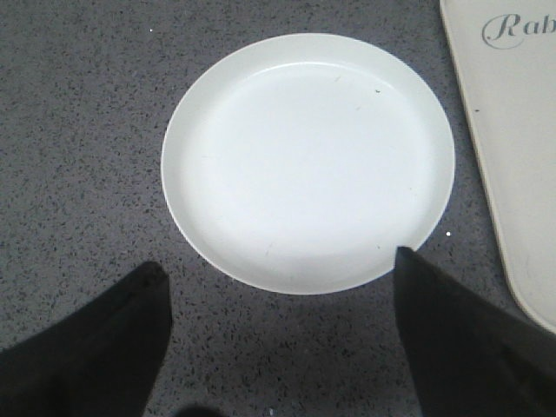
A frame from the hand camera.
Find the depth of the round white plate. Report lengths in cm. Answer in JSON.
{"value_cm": 29.2}
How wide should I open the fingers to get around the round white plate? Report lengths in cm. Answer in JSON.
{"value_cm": 18.3}
